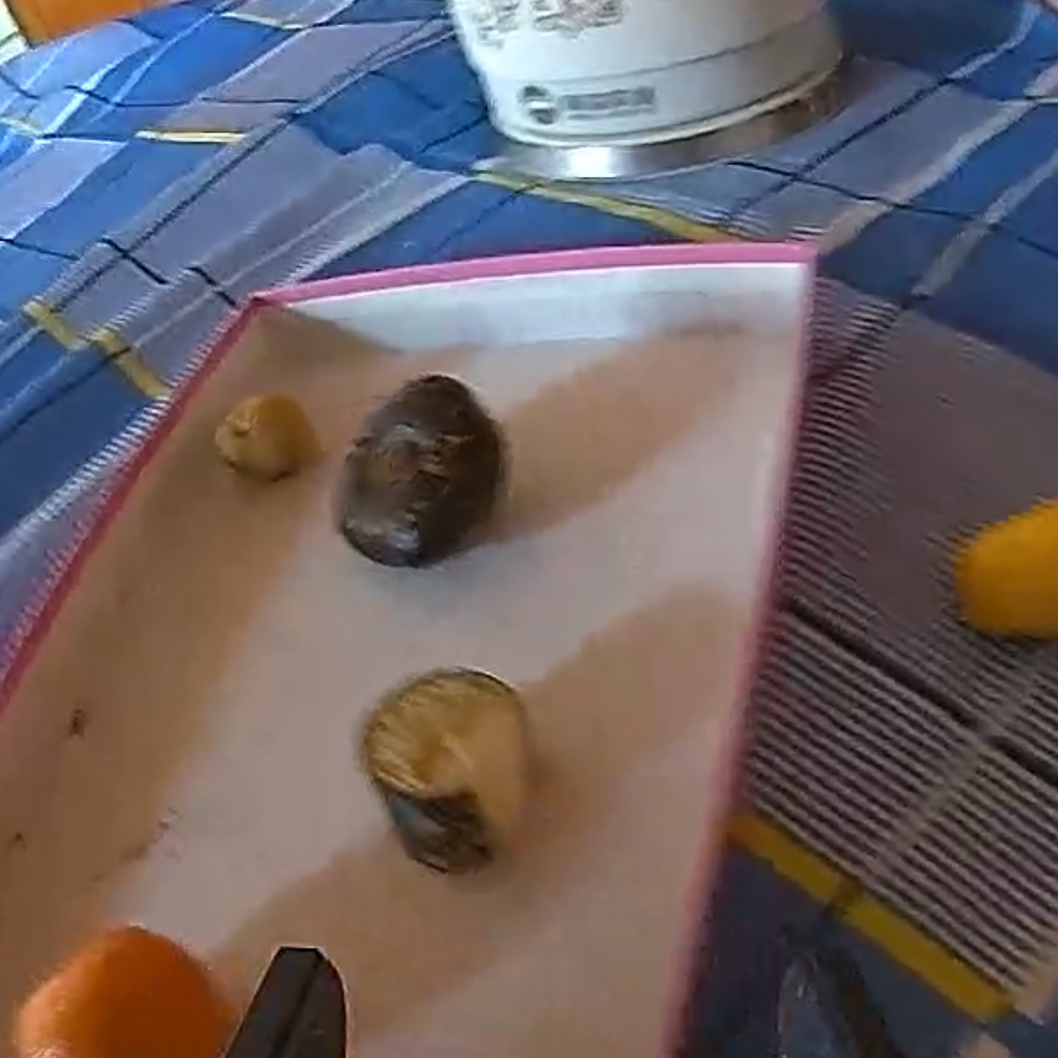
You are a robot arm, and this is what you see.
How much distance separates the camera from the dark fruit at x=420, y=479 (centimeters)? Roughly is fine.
That's 26 cm.
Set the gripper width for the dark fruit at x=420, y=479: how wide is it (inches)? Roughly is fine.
It's about 2 in across.
